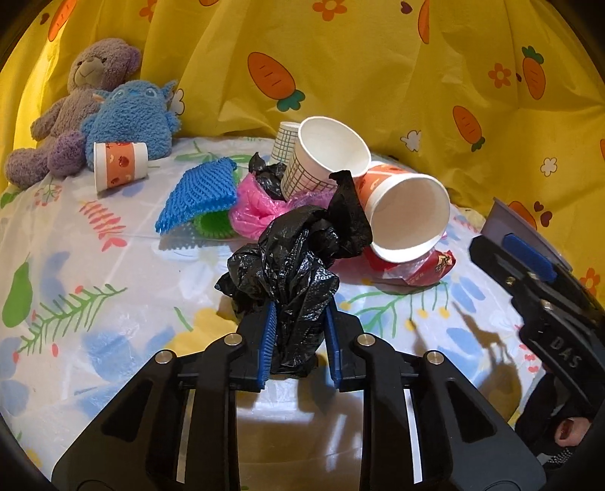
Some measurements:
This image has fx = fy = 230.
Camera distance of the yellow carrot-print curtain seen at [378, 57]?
~13 inches
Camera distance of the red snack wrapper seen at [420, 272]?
~7 inches
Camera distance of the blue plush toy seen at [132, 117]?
~11 inches
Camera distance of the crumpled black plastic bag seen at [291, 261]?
~4 inches
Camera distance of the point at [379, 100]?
~16 inches
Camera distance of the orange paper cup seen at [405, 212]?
~7 inches
